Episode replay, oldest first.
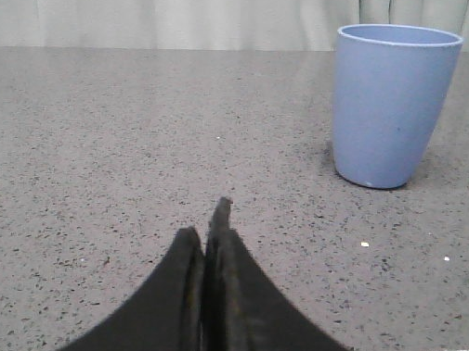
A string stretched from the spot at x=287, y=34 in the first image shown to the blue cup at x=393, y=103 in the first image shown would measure 51 cm.
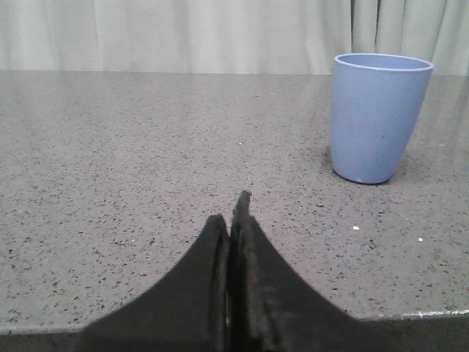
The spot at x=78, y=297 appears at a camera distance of 20 cm.
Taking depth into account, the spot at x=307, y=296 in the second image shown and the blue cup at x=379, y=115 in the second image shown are 25 cm apart.
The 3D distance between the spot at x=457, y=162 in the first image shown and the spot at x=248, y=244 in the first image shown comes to 22 cm.
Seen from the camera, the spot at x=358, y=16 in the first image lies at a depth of 76 cm.
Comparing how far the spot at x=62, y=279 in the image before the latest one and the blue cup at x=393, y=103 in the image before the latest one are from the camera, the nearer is the spot at x=62, y=279 in the image before the latest one.
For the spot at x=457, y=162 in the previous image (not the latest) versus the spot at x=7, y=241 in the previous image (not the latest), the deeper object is the spot at x=457, y=162 in the previous image (not the latest).
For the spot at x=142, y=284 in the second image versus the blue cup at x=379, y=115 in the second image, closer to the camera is the spot at x=142, y=284 in the second image.
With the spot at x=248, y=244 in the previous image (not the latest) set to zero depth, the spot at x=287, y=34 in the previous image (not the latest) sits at 50 cm.
